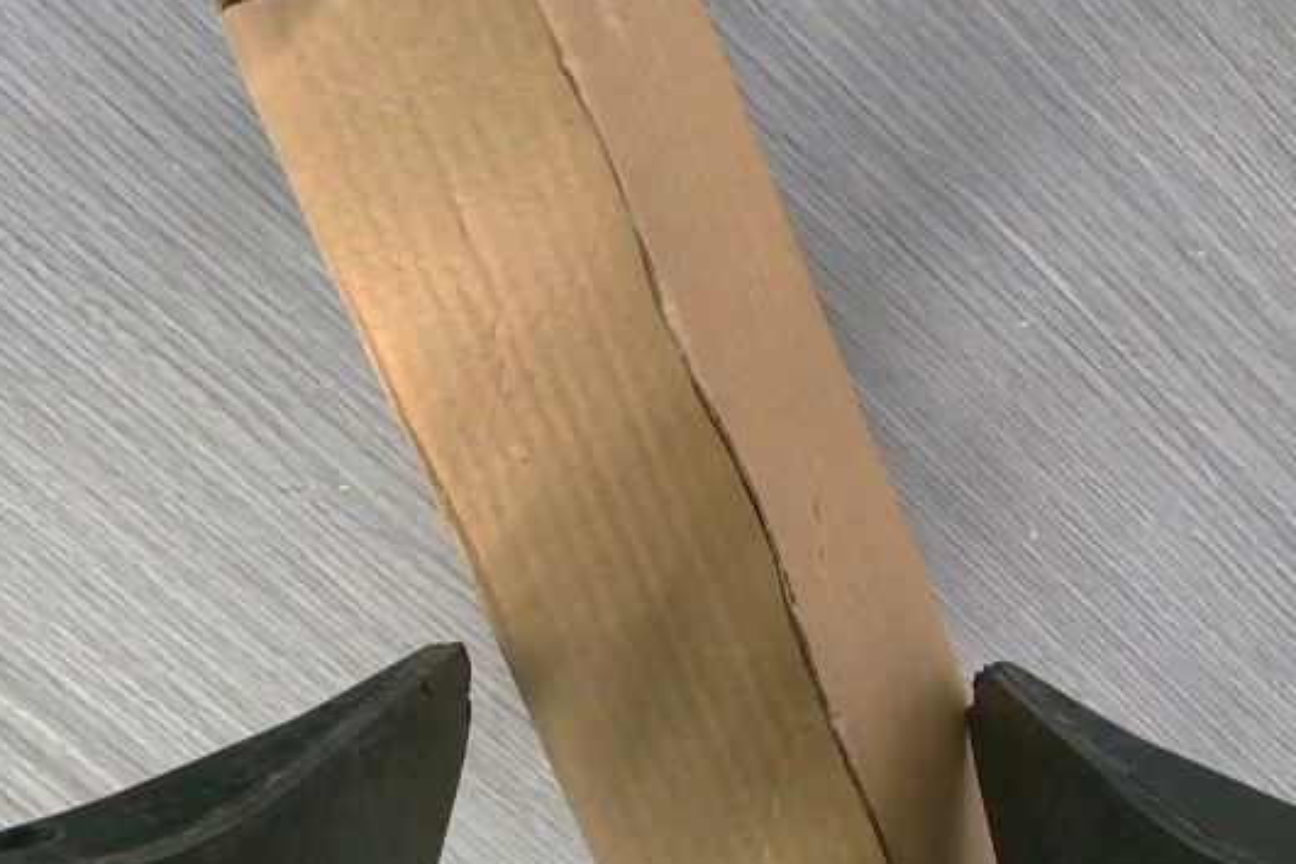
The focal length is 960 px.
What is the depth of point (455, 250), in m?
0.135
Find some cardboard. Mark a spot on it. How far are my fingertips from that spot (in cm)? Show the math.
Where the fingertips would meet: at (715, 678), depth ~ 14.9 cm
Cardboard: at (525, 167), depth ~ 13.1 cm
Forward = object depth - fingertip depth = 13.1 - 14.9 = -1.8 cm
Right of the fingertips ~ -2.6 cm
Down from the fingertips ~ -7.2 cm
Straight-line distance = sqrt(forward**2 + right**2 + down**2) = sqrt((-1.8)**2 + (-2.6)**2 + (-7.2)**2) = 7.9 cm
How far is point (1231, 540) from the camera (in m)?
0.250
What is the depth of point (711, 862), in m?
0.142
